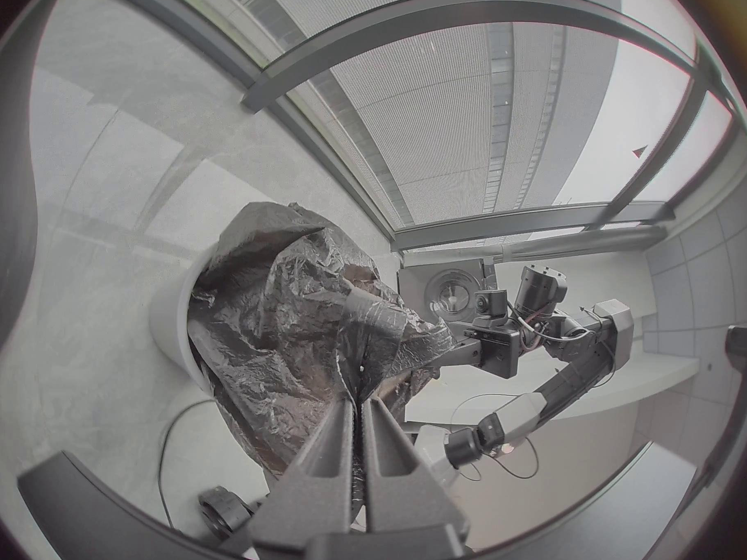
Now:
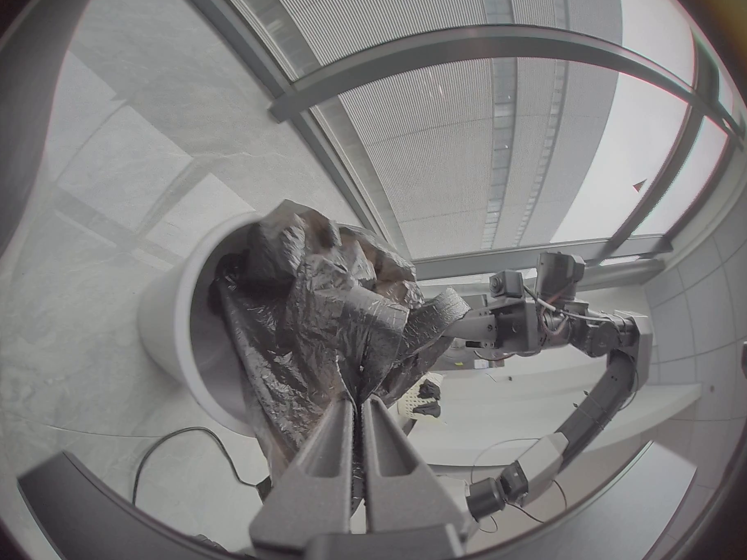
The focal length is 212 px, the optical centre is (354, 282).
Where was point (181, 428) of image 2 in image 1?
[196, 403]
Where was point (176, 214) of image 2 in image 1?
[168, 221]
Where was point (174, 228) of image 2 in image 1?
[168, 234]
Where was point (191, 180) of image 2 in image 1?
[176, 186]
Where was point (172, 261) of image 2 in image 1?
[171, 264]
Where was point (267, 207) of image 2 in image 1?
[252, 196]
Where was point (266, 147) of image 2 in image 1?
[244, 137]
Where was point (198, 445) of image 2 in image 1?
[213, 420]
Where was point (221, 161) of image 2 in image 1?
[202, 162]
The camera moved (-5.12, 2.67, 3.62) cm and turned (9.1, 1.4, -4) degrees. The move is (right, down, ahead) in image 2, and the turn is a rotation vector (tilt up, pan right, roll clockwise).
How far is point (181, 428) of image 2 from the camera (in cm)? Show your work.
In image 1: (196, 403)
Lens distortion: too large to triangulate
Depth ≈ 24.7 cm
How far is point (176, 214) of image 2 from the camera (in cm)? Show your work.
In image 1: (168, 221)
Lens distortion: too large to triangulate
Depth ≈ 29.4 cm
